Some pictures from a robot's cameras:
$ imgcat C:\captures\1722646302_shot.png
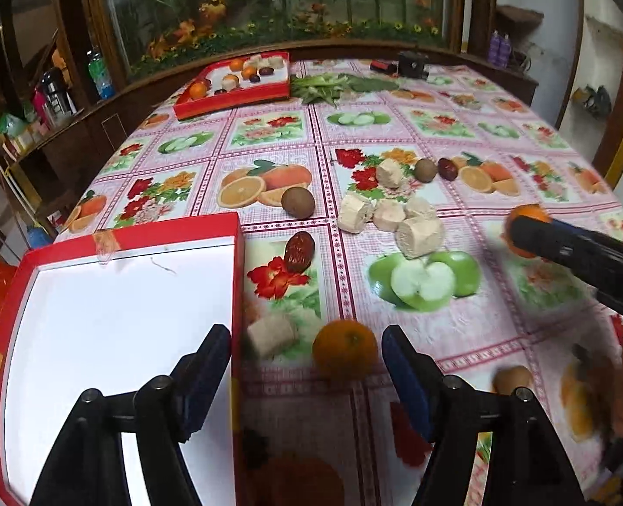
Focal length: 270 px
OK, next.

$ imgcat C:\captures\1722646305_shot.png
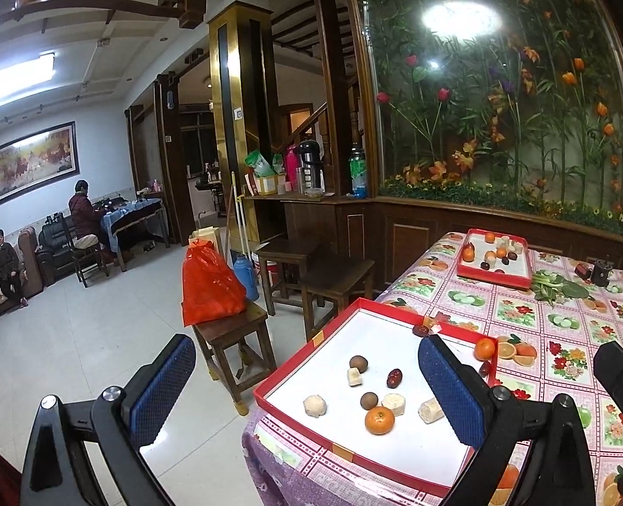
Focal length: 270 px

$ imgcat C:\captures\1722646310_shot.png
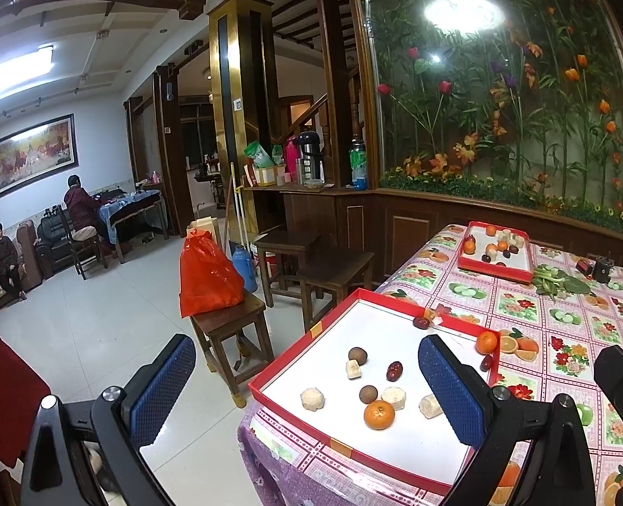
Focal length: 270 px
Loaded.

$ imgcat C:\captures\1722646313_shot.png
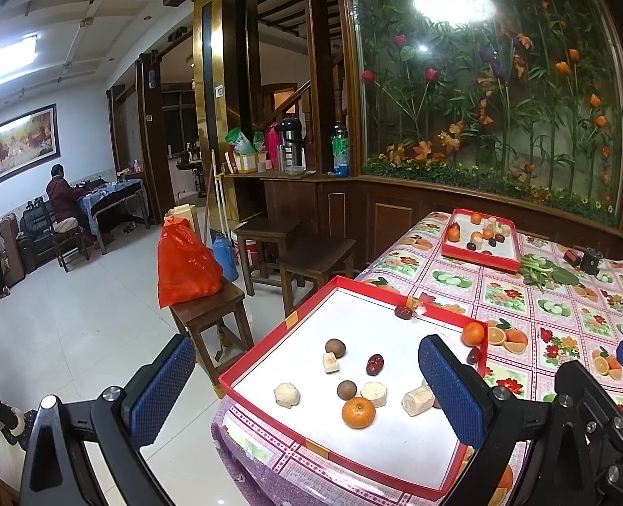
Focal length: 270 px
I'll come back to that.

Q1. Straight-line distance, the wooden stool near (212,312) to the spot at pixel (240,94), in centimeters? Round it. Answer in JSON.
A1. {"result_cm": 184}

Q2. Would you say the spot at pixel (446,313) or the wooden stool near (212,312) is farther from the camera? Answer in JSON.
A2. {"result": "wooden stool near (212,312)"}

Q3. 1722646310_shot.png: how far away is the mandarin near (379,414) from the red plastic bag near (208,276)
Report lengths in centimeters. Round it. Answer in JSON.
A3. {"result_cm": 83}

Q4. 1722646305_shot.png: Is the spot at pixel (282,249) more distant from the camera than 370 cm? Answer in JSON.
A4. {"result": false}

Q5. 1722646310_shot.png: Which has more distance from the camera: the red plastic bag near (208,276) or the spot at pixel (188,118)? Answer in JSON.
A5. {"result": "spot at pixel (188,118)"}

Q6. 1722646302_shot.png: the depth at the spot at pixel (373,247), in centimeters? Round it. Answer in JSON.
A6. {"result_cm": 19}

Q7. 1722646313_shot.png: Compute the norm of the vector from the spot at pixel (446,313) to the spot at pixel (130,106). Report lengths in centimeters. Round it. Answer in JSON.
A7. {"result_cm": 493}

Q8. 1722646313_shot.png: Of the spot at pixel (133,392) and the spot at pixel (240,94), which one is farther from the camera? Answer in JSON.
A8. {"result": "spot at pixel (240,94)"}

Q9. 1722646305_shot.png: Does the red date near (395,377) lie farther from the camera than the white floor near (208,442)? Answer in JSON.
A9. {"result": false}

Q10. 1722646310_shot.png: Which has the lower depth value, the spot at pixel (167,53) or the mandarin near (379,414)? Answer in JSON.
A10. {"result": "mandarin near (379,414)"}

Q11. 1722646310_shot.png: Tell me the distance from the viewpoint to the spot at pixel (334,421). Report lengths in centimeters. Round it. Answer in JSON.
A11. {"result_cm": 26}

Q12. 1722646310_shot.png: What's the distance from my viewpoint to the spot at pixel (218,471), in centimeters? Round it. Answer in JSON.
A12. {"result_cm": 73}

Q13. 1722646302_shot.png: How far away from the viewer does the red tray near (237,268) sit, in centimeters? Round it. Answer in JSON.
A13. {"result_cm": 16}

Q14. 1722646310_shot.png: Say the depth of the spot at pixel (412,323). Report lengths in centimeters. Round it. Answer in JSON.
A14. {"result_cm": 41}

